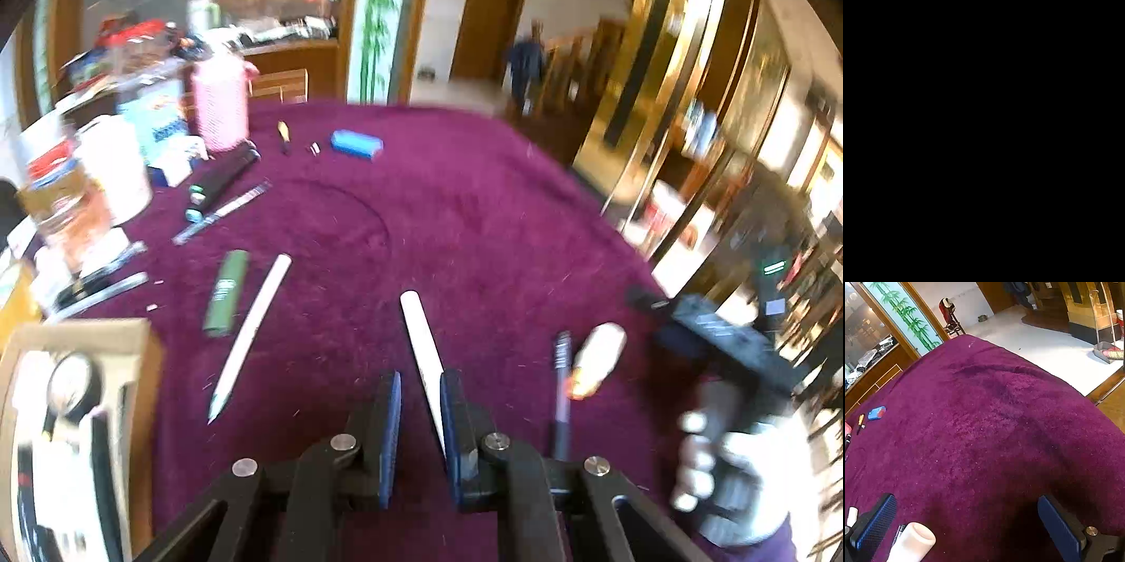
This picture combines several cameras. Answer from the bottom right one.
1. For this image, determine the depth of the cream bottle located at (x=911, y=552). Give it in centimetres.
9.5 cm.
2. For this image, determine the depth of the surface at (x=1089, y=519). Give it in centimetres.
8.4 cm.
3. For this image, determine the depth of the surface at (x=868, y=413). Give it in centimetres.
46.8 cm.
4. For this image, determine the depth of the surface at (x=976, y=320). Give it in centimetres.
390.1 cm.
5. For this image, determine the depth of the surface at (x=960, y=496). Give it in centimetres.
14.3 cm.
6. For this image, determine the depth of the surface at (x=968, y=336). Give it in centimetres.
51.0 cm.
